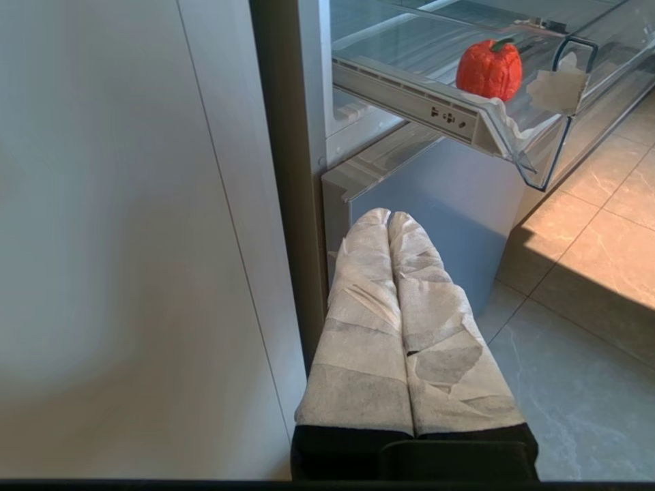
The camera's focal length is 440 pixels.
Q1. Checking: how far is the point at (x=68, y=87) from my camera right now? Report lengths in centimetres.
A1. 32.7

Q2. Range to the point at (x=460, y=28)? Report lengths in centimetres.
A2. 72.6

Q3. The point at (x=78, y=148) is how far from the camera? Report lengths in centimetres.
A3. 35.1

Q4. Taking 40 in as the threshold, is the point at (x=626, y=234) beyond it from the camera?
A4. yes

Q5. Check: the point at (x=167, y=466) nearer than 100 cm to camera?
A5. yes

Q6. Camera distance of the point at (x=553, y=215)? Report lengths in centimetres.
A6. 169.8

